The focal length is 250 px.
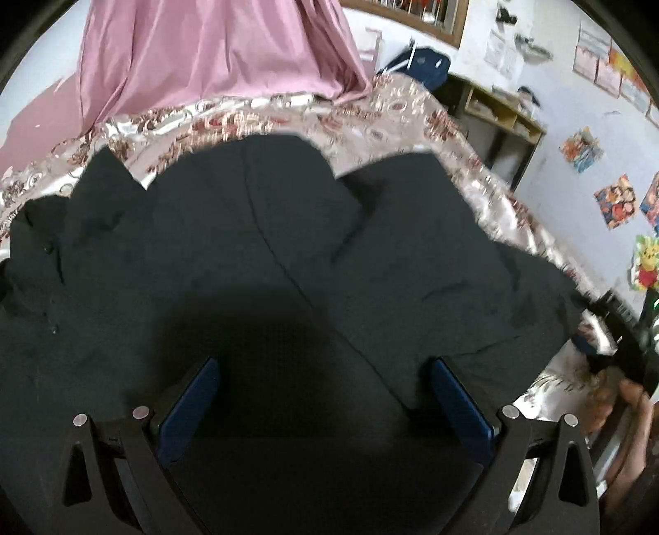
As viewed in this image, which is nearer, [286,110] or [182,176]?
[182,176]

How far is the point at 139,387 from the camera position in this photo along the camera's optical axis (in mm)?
104

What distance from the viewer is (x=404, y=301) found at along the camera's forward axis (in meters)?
0.141

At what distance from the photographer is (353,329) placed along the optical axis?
0.129 metres

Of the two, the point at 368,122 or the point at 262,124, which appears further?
the point at 368,122

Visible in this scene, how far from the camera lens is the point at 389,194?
0.177 metres

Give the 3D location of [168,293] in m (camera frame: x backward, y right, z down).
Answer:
(-0.136, -0.097, 0.004)

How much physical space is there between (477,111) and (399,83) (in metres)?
0.441

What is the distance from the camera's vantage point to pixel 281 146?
194 mm

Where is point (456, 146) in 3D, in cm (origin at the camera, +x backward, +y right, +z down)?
(-55.8, 36.5, -38.8)

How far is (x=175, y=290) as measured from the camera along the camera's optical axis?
13.6 centimetres

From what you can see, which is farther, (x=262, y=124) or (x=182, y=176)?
(x=262, y=124)

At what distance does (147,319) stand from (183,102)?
98.1cm

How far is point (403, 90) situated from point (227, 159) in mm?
870

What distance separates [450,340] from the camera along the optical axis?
0.425ft

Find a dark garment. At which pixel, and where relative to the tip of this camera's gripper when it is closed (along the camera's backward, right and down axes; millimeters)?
(288,255), offset (-18, -21, -53)

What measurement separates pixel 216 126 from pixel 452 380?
390 mm

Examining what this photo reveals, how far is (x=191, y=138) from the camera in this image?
27.8cm

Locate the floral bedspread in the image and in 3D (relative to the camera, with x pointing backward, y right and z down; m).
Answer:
[371, 119], at (-0.655, 0.142, -0.514)
